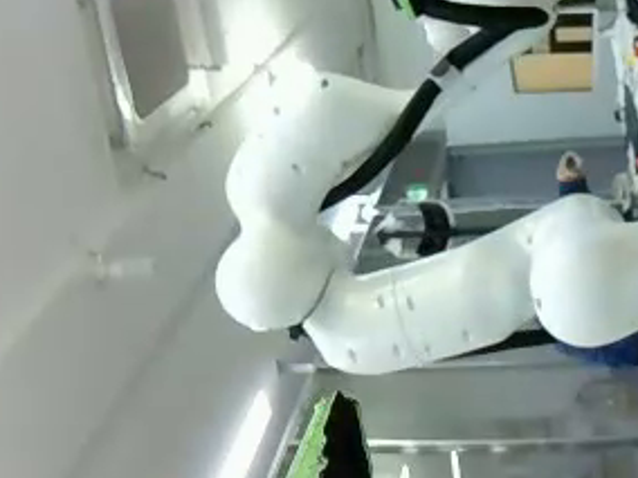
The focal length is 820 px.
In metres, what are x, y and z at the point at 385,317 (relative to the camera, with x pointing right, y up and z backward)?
(0.065, -0.080, -0.820)

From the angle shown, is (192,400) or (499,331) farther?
(192,400)

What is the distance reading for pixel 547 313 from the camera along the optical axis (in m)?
0.760

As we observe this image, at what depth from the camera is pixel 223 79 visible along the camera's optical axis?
3715 mm

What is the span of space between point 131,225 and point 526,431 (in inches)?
85.82

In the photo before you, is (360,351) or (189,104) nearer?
(360,351)

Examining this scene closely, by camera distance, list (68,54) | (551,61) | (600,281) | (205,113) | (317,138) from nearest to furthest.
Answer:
(600,281), (317,138), (68,54), (551,61), (205,113)

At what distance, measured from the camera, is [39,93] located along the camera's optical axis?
248.7cm

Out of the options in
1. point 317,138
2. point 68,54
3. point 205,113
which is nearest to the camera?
point 317,138

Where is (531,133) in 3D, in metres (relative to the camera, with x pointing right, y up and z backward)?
(1.527, 0.755, -5.741)

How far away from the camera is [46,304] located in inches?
97.88

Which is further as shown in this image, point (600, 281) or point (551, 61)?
point (551, 61)

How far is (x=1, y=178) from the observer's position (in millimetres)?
2313

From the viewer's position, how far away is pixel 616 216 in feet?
2.489

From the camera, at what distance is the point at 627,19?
99.65 inches

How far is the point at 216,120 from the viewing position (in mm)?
3639

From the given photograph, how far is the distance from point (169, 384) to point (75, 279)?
719 millimetres

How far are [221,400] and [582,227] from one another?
2990mm

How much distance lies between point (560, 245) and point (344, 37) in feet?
16.035

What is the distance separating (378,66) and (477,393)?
283.0 cm

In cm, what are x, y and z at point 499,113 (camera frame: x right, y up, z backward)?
(130.0, 90.4, -576.7)

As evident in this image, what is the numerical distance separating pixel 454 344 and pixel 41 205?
1972 millimetres

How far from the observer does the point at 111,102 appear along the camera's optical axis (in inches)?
113.05
